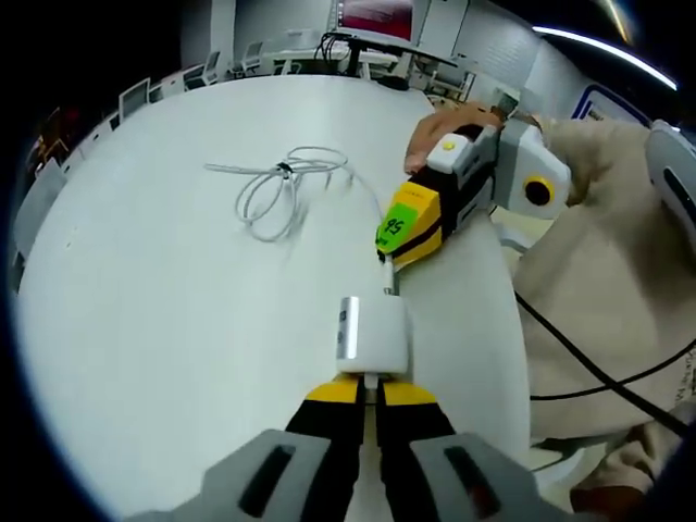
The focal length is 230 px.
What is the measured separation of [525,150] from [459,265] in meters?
0.11

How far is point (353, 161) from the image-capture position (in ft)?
0.80

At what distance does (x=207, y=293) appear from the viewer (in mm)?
140

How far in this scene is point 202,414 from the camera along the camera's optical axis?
0.10 meters

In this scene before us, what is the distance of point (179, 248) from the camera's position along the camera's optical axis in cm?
15.4

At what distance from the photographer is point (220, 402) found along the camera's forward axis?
0.340 feet

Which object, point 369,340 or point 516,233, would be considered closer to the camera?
point 369,340

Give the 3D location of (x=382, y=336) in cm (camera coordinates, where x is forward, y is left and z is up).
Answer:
(10.5, -0.8, -3.2)

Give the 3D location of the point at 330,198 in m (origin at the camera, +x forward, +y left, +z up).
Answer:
(0.204, 0.032, 0.064)

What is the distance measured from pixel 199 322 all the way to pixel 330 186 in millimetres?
168

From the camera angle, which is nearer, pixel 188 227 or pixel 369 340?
pixel 369 340

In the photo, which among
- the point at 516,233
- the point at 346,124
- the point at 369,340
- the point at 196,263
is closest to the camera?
the point at 369,340

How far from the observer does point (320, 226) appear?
18.6 centimetres

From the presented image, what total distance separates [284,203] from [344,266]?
0.282 feet

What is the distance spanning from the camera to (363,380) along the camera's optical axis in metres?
0.10

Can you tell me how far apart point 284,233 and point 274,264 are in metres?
0.03

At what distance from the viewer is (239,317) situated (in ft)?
0.45
